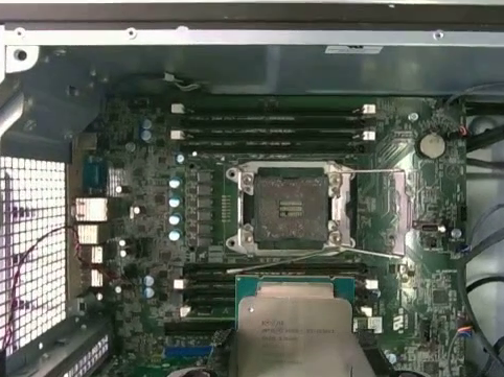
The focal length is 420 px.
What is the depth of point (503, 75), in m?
0.27
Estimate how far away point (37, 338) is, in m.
0.26
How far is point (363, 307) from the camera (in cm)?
31.7
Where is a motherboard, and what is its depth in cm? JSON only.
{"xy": [224, 188], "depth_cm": 33.2}
